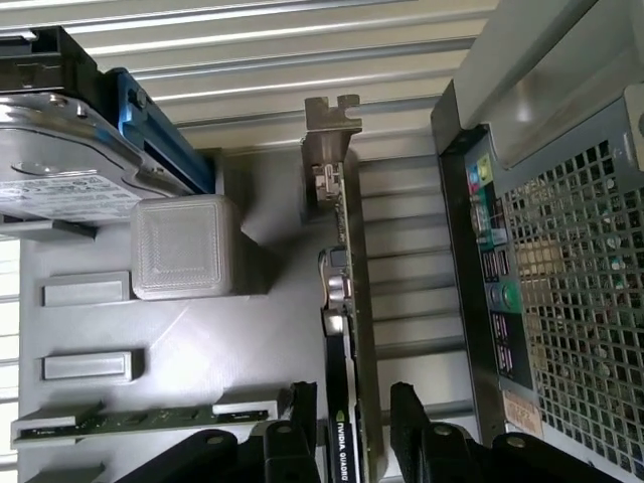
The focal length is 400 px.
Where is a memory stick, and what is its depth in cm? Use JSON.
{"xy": [141, 422], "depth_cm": 22.1}
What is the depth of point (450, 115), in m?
0.22
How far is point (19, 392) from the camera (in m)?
0.24
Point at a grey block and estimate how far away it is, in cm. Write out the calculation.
Location: (186, 246)
Edges: (131, 249), (240, 245)
Apparent size = √((240 - 131)² + (249 - 245)²) = 109 px
Physical size ≈ 3.0 cm
Depth = focal length × physical size / apparent size = 400 × 3.0 / 109 = 11.0 cm
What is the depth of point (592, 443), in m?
0.15
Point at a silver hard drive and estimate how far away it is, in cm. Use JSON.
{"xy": [60, 171], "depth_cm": 14.8}
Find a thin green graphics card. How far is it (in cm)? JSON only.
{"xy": [347, 333], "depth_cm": 17.0}
